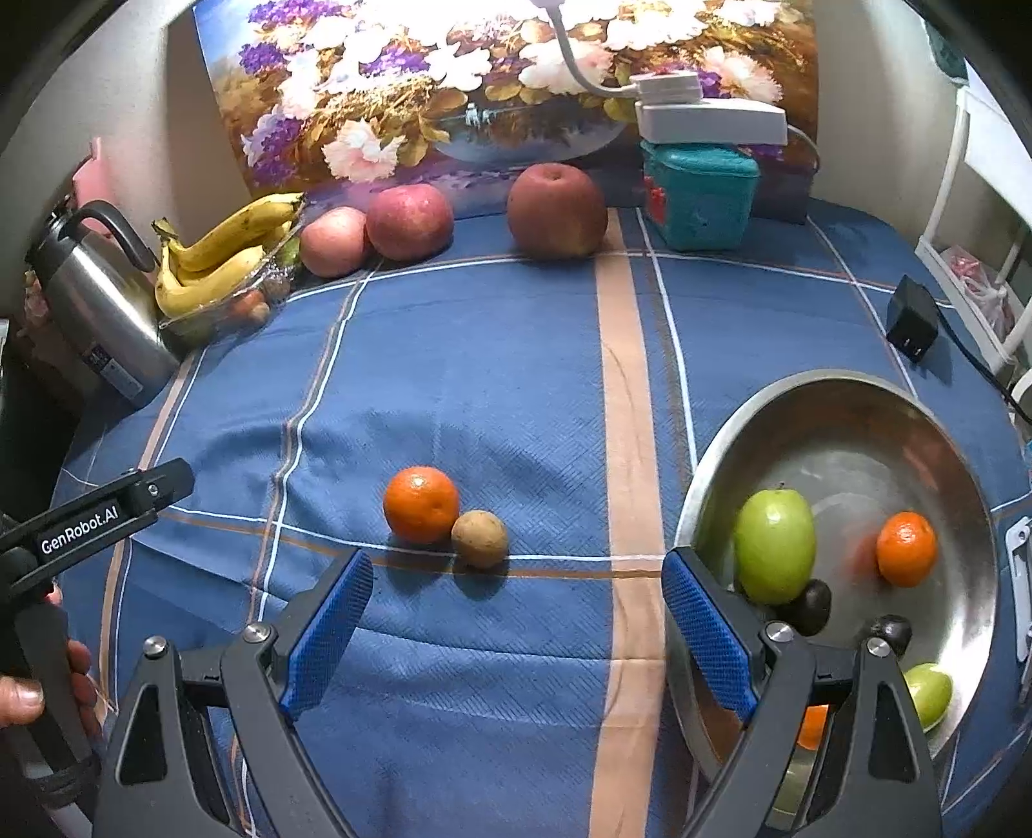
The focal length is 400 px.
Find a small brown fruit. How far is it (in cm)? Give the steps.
Location: (478, 534)
Opposite edges: (469, 512), (491, 567)
Apparent size = √((491 − 469)² + (567 − 512)²) = 59 px
Actual size ≈ 2.7 cm
Distance = focal length × actual size / apparent size = 400 × 2.7 / 59 = 18.3 cm
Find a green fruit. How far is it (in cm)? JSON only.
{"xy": [775, 539], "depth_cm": 13.2}
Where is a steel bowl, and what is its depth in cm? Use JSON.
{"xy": [843, 438], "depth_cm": 17.1}
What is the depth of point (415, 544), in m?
0.193
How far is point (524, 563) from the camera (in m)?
0.180
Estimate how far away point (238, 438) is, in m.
0.248
